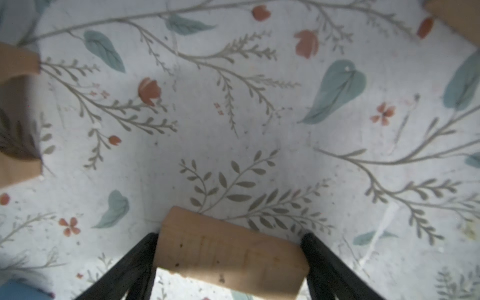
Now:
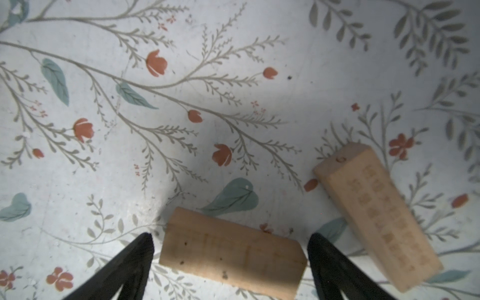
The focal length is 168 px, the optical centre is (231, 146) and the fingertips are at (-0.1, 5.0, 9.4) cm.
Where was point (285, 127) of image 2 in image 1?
out of view
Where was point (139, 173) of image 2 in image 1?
[223, 111]
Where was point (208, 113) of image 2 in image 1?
[274, 1]
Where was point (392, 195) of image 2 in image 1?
out of view
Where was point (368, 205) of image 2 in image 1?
out of view
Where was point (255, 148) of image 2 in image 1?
[342, 15]
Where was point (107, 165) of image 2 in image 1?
[186, 118]
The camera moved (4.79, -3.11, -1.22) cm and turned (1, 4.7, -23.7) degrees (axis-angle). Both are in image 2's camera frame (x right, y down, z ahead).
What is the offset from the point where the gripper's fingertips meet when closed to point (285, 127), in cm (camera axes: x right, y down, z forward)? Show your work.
Match in image 1: out of view, so can't triangulate
Depth ≈ 9.1 cm
Right of the camera = (x - centre x) · depth / focal length = (285 - 231) · 9.1 / 168 = 2.9 cm
Down from the camera = (y - centre y) · depth / focal length = (127 - 146) · 9.1 / 168 = -1.0 cm
Offset = (right, down, depth) - fingertips = (2.9, -1.0, 9.1) - (-0.1, 5.0, 9.4) = (3.0, -6.0, -0.3) cm
Would closing now pinch that exact spot? no
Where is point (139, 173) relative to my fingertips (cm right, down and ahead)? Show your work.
Match in image 1: (223, 111)
Lens distortion: small
With the camera's turn undone = (223, 111) rotated by (-1, -4.7, 23.7) degrees = (224, 111)
Disparity in x = 224 - 139 = 85 px
Pixels from centre = 224 - 231 = -7 px
Depth = (focal length · move right - pixels from centre · move ahead) / disparity = (168 · 4.79 - (-7) · (-1.22)) / 85 = (804.72 - 8.54) / 85 = 796.18 / 85 = 9.4 cm
Right of the camera = (x - centre x) · depth / focal length = (139 - 231) · 9.4 / 168 = -5.1 cm
Down from the camera = (y - centre y) · depth / focal length = (173 - 146) · 9.4 / 168 = 1.5 cm
Offset = (right, down, depth) - fingertips = (-5.1, 1.5, 9.4) - (-0.1, 5.0, 9.4) = (-5.0, -3.5, 0.0) cm
Would closing now pinch that exact spot? no
